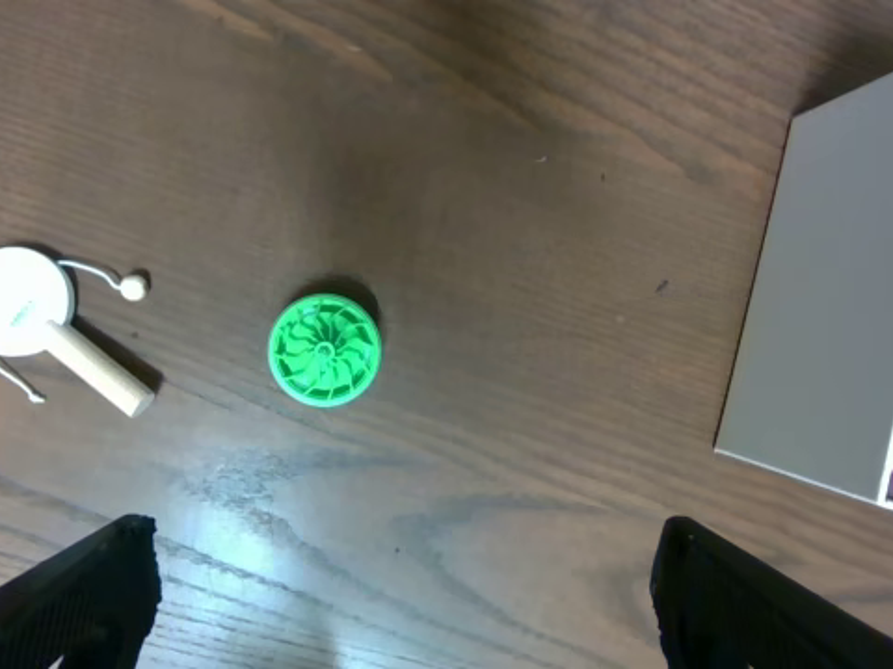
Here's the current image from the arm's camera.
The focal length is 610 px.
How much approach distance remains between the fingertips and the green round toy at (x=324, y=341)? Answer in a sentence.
Along the tool axis, the green round toy at (x=324, y=341) sits beyond the tool tip by 17.6 cm.

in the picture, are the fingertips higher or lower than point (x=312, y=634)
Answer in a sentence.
In the picture, the fingertips appear higher than point (x=312, y=634).

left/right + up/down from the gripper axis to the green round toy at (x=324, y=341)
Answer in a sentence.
In gripper coordinates, pointing the fingers straight at the green round toy at (x=324, y=341) calls for a shift of 3.2 cm left and 5.1 cm down.

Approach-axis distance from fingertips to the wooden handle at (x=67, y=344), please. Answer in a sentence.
The approach-axis offset between the TCP and the wooden handle at (x=67, y=344) is 17.5 cm.

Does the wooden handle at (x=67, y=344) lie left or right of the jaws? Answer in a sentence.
In this image, the wooden handle at (x=67, y=344) sits on the gripper's left.

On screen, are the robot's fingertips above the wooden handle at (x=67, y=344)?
No.

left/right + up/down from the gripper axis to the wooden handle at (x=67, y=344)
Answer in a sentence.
The in-plane displacement from the gripper axis to the wooden handle at (x=67, y=344) amounts to 15.0 cm left and 5.3 cm down.

